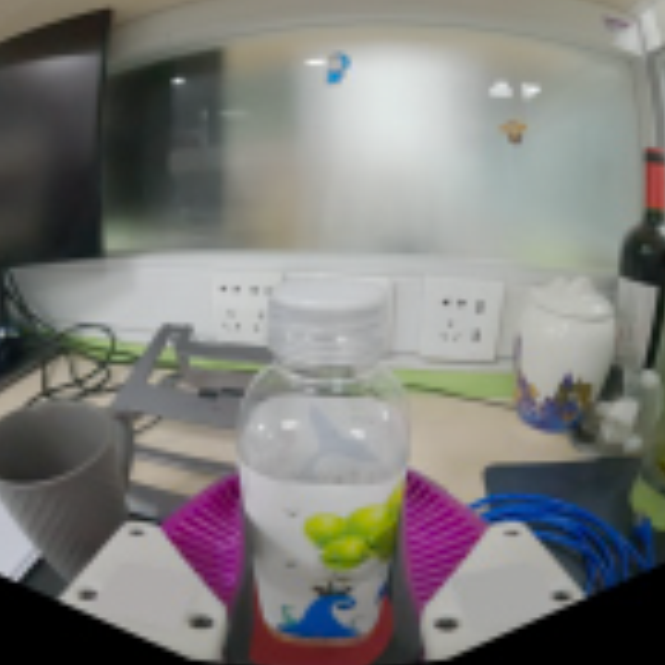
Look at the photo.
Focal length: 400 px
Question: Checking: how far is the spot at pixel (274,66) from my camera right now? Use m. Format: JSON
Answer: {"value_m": 0.377}

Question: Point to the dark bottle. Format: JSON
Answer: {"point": [644, 293]}

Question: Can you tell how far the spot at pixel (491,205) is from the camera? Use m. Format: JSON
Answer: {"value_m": 0.395}

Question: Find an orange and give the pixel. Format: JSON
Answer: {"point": null}

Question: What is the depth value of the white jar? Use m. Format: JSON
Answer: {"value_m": 0.293}

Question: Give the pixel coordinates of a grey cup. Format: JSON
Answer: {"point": [62, 482]}

